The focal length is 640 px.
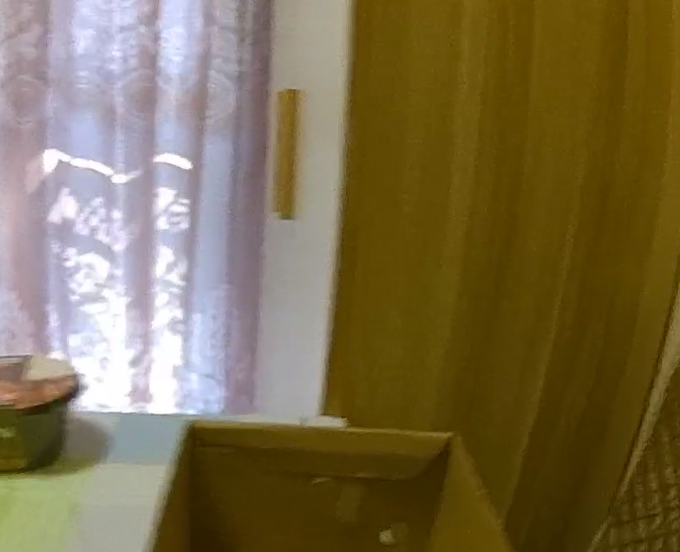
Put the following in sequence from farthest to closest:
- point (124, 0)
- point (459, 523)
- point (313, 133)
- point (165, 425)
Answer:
1. point (124, 0)
2. point (313, 133)
3. point (165, 425)
4. point (459, 523)

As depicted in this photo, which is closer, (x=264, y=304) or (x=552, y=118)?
(x=552, y=118)

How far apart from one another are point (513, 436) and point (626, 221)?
0.329 meters

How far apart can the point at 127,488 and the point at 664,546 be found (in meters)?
0.645

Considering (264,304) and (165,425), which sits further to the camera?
(264,304)

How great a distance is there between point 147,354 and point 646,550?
4.124 ft

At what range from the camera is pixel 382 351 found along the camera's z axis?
2.544ft

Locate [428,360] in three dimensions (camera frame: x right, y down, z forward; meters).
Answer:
(0.110, 0.100, 0.791)

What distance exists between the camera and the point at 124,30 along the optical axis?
1.381 m

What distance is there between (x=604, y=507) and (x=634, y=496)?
16.8cm

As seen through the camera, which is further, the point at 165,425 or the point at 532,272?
the point at 532,272

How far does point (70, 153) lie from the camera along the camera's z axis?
1443 millimetres

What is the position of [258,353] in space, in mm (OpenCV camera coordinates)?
(-202, 192, 1583)

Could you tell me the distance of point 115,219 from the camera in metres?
1.493

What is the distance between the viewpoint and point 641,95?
2.511 feet

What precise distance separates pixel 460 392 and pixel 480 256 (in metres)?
0.175

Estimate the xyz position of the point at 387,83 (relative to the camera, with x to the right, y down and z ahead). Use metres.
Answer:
(0.058, -0.215, 0.702)

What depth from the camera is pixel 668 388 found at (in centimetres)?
75.4

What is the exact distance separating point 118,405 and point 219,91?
0.845 m

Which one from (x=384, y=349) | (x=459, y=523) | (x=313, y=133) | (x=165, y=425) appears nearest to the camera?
(x=459, y=523)

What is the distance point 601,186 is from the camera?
784 millimetres

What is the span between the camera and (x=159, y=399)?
1.621m

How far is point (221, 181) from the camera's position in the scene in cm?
150.2
